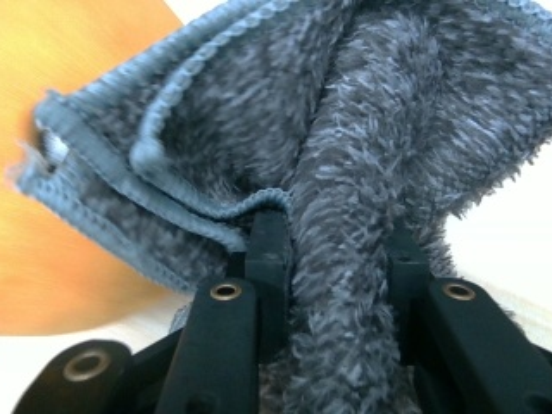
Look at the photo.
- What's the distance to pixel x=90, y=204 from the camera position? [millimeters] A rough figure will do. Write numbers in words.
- Eighty-four millimetres.
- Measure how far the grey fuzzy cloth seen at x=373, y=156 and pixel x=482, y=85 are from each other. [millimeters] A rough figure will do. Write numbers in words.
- Thirty-five millimetres.
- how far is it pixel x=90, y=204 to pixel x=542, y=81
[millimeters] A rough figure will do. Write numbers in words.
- One hundred six millimetres.
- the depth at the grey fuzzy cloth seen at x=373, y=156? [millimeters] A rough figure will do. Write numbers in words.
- Eighty-two millimetres.
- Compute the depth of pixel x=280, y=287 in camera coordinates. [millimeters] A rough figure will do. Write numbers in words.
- Seventy-six millimetres.
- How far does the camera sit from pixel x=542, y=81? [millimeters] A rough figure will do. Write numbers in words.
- Eighty-four millimetres.
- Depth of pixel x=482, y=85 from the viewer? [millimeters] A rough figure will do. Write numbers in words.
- Ninety millimetres.
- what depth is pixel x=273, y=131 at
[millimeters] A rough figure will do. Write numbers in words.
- Eighty-seven millimetres.
